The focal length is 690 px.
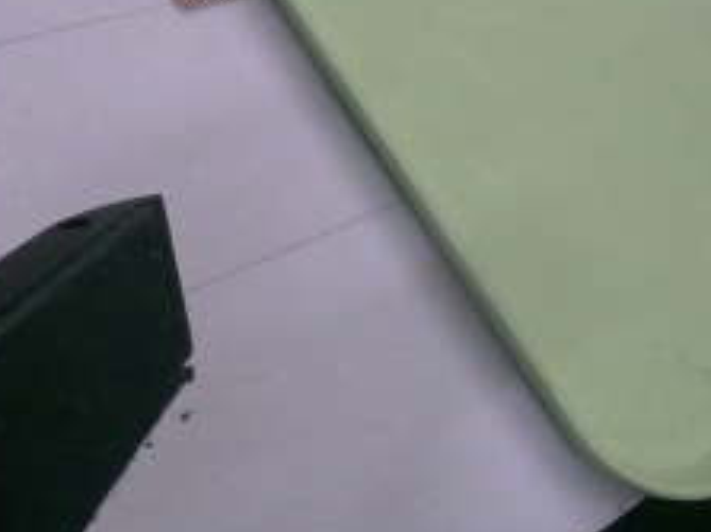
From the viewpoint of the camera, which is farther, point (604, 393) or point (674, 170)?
point (674, 170)

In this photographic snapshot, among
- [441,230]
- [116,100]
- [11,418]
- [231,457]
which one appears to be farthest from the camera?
[116,100]

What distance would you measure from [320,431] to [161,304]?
9.4 cm

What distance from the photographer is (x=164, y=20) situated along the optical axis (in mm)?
226

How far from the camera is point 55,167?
0.655ft

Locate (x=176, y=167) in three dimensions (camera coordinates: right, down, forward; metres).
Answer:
(-0.048, -0.027, 0.204)

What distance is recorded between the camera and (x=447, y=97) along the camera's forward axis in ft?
0.726

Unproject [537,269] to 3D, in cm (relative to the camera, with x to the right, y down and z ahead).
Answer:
(5.3, 0.1, 19.6)

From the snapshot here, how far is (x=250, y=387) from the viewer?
6.96 inches

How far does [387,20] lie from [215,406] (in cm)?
13.7

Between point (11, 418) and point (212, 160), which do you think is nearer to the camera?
point (11, 418)

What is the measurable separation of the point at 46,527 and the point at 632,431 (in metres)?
0.149

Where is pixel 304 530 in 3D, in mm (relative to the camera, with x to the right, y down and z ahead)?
(-11, 61, 162)

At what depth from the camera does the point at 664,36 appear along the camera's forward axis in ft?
0.805

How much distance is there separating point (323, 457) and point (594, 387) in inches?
2.93

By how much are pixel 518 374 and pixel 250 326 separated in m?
0.072

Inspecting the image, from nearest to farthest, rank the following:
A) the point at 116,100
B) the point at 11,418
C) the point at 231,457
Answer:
the point at 11,418
the point at 231,457
the point at 116,100

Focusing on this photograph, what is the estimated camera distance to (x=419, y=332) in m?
0.187

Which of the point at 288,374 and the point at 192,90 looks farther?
the point at 192,90

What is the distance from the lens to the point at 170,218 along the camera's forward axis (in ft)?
0.642

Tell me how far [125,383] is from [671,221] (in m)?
0.181

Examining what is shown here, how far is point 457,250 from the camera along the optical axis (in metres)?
0.188

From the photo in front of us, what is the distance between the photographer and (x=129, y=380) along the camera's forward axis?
0.270 ft
